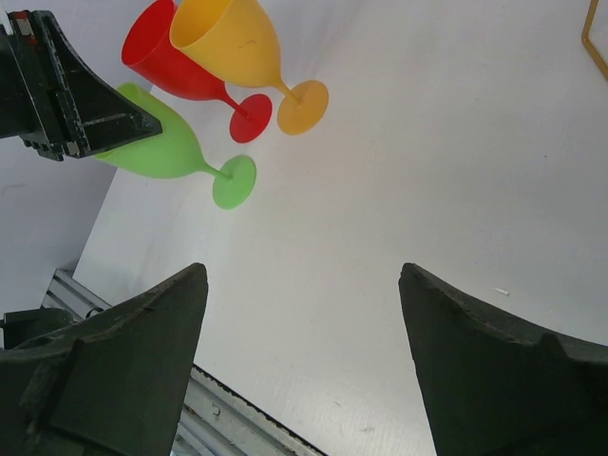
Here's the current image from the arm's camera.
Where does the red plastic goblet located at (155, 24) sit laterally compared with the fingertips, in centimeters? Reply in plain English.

The lateral shift required before the jaws line up with the red plastic goblet located at (155, 24) is 16.3 centimeters left.

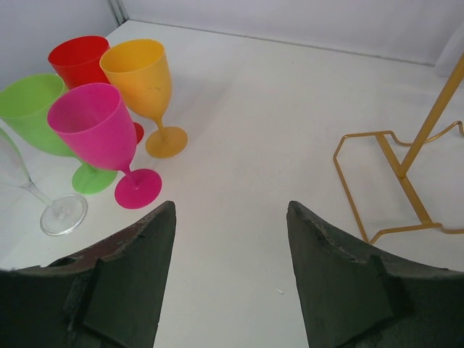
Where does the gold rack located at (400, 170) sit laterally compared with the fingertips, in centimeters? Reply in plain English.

The lateral shift required before the jaws line up with the gold rack located at (400, 170) is 21.4 centimeters right.

